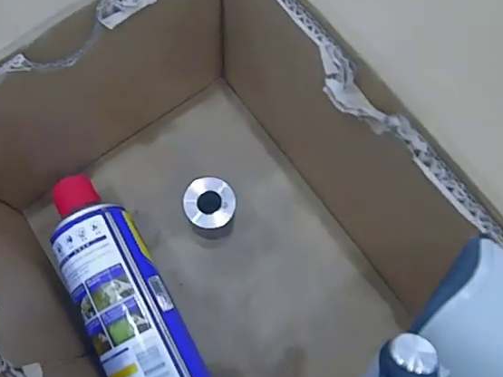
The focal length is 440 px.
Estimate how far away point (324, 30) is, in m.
0.226
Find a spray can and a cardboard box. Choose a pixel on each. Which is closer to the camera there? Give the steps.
Spray can: pixel (148, 353), depth ≈ 28.0 cm
Cardboard box: pixel (406, 58), depth ≈ 20.8 cm
Comparison: 20.8 < 28.0
Closer to the camera: cardboard box
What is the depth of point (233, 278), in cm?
35.0
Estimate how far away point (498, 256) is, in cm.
8.6
